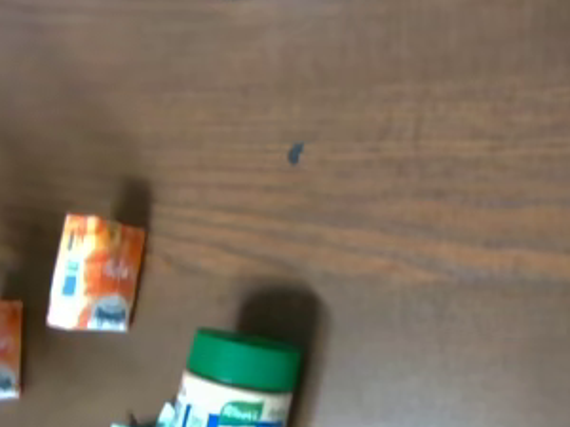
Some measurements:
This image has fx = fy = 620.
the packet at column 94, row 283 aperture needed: 5.1 centimetres
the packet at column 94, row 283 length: 7.3 centimetres
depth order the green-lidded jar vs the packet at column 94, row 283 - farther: the packet
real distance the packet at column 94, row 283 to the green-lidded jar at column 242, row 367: 13.1 centimetres
